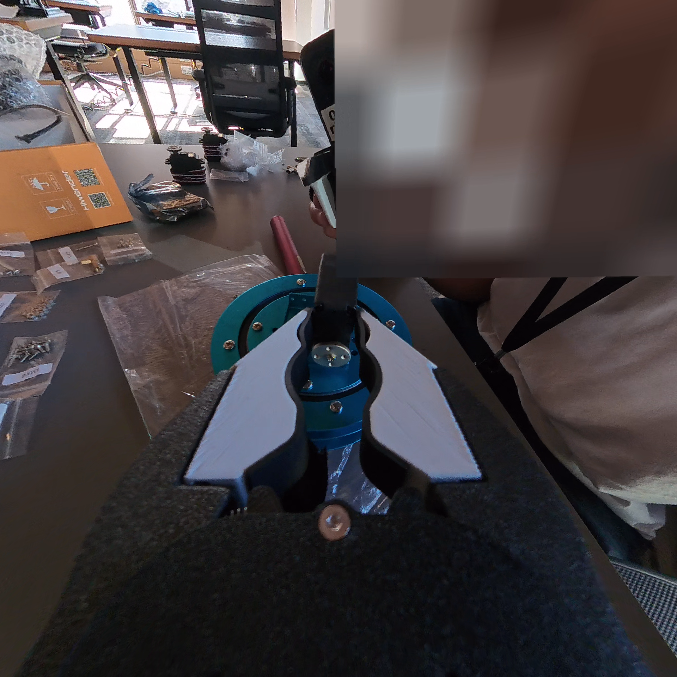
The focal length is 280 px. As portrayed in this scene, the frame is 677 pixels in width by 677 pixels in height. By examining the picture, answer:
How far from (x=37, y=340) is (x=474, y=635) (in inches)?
13.25

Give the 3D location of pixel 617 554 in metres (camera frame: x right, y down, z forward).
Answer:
(0.319, 0.247, 0.325)

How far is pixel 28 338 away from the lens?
0.236 m

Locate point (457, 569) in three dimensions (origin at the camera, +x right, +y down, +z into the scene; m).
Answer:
(0.019, 0.037, 0.046)

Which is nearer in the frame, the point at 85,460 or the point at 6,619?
the point at 6,619

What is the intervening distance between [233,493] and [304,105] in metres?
5.245

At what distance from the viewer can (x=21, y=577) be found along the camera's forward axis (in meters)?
0.146

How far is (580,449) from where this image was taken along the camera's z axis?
1.059 feet

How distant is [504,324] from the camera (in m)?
0.434

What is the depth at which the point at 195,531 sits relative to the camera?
50 mm

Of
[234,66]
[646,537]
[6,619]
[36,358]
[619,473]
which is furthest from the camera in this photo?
[234,66]

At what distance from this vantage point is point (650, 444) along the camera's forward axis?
25.9cm

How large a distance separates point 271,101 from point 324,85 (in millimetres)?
2069

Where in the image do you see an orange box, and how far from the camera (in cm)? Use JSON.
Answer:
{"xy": [62, 187], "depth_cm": 30.3}

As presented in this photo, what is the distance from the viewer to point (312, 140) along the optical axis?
3.079m

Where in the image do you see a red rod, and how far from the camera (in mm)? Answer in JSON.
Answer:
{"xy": [287, 245], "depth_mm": 336}

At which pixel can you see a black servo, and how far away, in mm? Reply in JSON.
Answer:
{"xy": [331, 329], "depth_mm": 139}

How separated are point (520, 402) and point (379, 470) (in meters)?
0.416

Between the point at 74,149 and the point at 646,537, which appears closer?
the point at 74,149

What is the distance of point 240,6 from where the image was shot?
147.6cm
